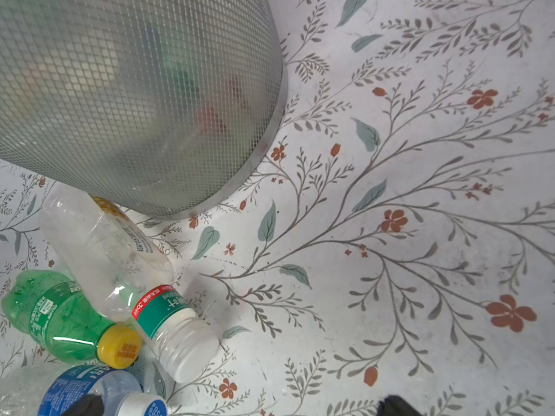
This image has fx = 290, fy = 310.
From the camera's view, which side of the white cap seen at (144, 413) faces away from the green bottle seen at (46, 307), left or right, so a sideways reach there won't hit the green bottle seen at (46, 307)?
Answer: right
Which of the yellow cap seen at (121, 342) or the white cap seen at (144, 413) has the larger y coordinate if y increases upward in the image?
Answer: the yellow cap
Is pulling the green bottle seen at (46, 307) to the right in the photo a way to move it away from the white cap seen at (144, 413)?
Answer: no
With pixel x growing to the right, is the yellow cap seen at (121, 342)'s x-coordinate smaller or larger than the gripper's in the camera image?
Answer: smaller
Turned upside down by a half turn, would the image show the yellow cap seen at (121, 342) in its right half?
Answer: yes
